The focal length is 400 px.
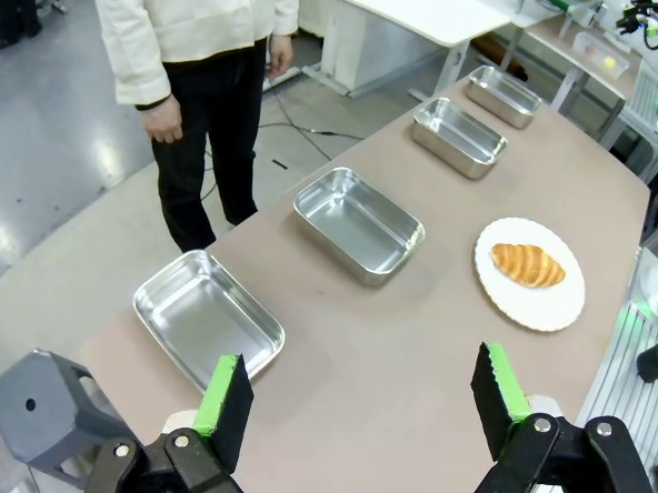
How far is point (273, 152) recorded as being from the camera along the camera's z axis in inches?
77.43

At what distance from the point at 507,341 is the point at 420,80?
2359 mm

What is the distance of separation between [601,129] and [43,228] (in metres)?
3.38

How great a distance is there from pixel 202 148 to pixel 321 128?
114.8cm

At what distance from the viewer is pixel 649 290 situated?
80.2cm

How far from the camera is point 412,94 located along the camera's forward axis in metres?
2.39

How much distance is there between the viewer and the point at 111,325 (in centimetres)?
49.6

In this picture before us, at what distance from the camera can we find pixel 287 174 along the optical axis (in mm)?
1895

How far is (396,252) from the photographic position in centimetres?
61.7

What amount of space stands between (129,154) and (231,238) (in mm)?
1594

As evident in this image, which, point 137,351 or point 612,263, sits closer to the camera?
point 137,351

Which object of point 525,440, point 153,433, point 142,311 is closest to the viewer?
point 525,440

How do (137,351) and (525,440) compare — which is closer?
(525,440)

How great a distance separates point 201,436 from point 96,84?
9.001ft

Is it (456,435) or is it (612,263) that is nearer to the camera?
(456,435)

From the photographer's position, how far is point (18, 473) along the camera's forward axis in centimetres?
95.9

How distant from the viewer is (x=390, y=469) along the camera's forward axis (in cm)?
44.6

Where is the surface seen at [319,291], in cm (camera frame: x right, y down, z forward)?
(-1.4, 6.4, 57.4)

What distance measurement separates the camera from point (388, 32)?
210.6 cm

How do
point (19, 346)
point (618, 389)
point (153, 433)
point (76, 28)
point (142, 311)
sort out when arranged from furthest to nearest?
point (76, 28), point (19, 346), point (618, 389), point (142, 311), point (153, 433)

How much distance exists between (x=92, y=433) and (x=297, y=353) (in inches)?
28.00

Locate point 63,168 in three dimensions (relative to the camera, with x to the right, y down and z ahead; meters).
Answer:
(-1.382, -0.414, 1.762)

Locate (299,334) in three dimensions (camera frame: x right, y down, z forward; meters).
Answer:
(-0.040, 0.119, 0.533)
